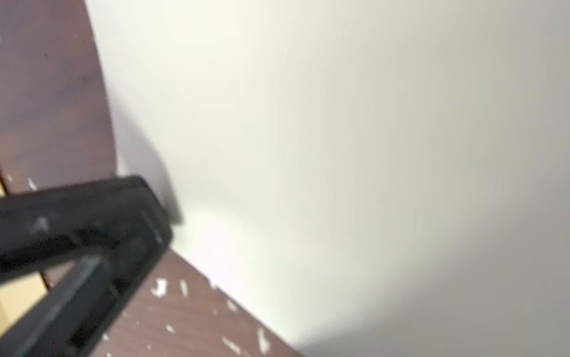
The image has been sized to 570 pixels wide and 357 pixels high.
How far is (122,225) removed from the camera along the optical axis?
0.340 ft

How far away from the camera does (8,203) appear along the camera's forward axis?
3.71 inches

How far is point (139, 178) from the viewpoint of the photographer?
0.109 metres

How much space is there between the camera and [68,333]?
0.343 feet

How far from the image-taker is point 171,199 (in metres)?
0.114

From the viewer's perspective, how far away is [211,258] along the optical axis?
113mm

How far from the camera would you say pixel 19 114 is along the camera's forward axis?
0.158 metres

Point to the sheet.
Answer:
[501, 49]

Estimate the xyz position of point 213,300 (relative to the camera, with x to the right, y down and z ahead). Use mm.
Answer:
(-18, 28, 120)

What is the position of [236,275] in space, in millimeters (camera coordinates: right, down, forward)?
(-11, 20, 108)

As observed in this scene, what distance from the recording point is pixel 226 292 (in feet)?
0.375
